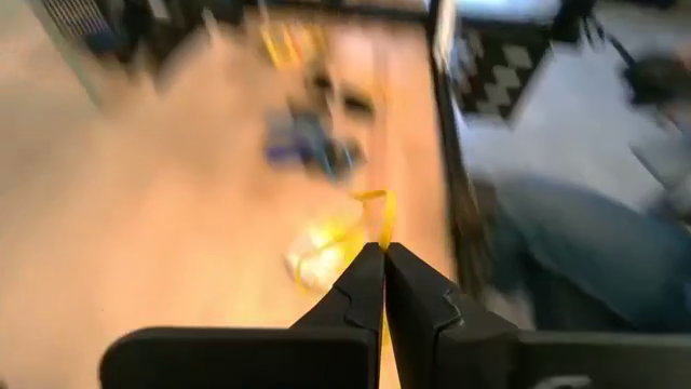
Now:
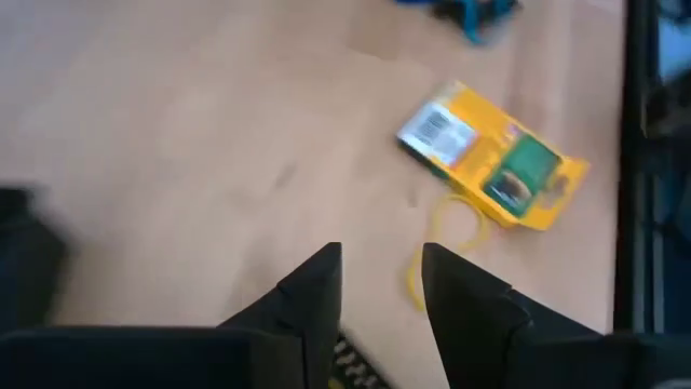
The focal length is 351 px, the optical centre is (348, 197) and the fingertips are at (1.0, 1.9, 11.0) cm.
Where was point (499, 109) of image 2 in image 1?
[356, 225]
